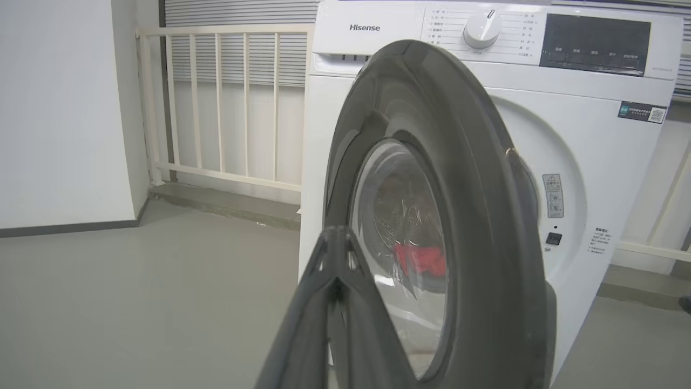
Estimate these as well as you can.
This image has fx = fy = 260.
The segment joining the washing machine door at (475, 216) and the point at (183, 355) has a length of 87.3 cm.
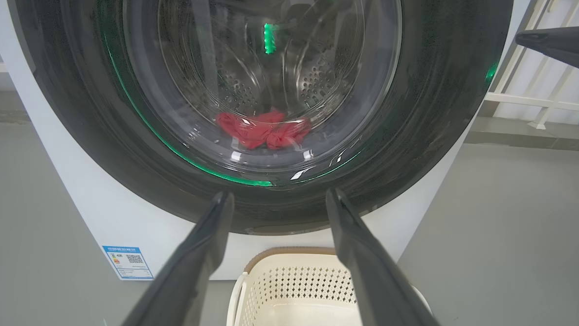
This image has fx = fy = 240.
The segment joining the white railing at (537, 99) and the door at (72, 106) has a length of 200.3 cm.
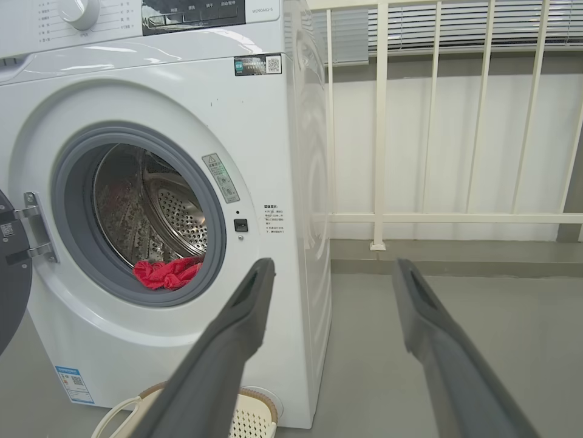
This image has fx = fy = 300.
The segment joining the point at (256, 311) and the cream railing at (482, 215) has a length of 147.6 cm.
